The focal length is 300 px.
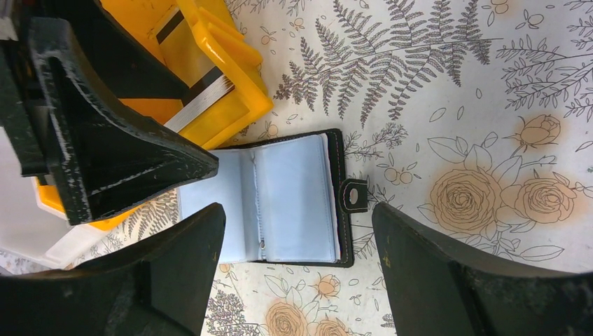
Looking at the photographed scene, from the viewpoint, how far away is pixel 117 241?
1.204 feet

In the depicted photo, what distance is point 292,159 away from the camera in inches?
9.41

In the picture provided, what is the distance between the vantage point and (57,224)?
39.6 centimetres

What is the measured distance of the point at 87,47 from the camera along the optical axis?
0.198 m

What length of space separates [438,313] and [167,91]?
24.1 cm

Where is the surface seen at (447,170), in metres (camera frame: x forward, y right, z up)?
(0.195, 0.098, -0.001)

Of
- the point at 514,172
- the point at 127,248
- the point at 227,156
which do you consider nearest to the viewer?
the point at 127,248

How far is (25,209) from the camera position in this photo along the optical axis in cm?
37.5

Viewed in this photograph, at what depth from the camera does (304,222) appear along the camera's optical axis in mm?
234

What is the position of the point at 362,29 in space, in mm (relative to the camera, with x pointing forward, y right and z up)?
(223, 49, 102)

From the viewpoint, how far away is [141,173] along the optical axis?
0.169 m

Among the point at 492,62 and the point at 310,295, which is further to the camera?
the point at 310,295

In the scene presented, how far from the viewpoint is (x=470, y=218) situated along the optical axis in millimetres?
188

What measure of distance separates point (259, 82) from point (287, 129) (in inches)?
1.77

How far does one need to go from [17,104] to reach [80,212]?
0.055 metres

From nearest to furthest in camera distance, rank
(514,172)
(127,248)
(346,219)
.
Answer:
(127,248) → (514,172) → (346,219)

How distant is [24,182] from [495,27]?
0.525m

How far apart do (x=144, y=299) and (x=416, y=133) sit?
7.28 inches

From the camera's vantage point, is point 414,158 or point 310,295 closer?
point 414,158

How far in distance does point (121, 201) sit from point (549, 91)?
0.824 feet

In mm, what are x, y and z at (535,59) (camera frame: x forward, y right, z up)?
(173, 139, 63)

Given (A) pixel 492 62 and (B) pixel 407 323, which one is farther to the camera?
(A) pixel 492 62

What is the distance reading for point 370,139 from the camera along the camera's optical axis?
0.720ft
